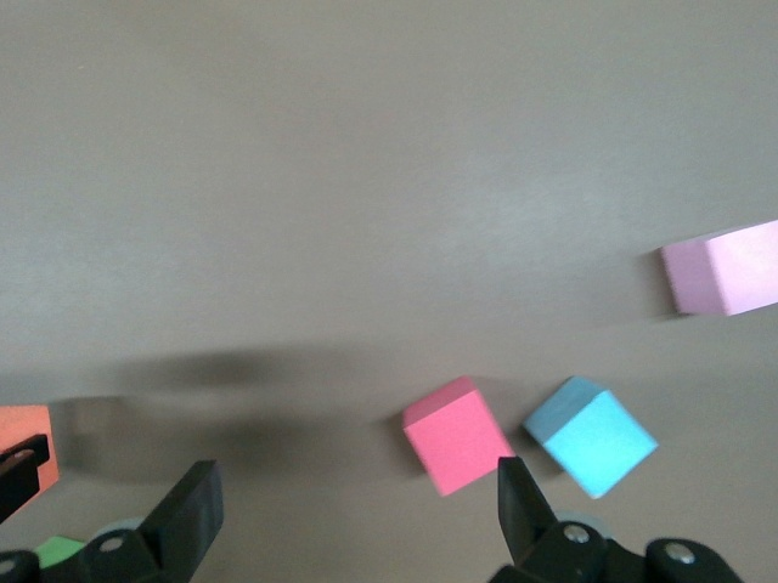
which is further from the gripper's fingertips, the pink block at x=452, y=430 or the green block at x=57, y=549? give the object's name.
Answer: the green block
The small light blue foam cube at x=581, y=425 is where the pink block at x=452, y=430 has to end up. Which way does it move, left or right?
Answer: right
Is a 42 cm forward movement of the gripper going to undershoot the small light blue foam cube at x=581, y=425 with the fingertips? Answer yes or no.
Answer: no
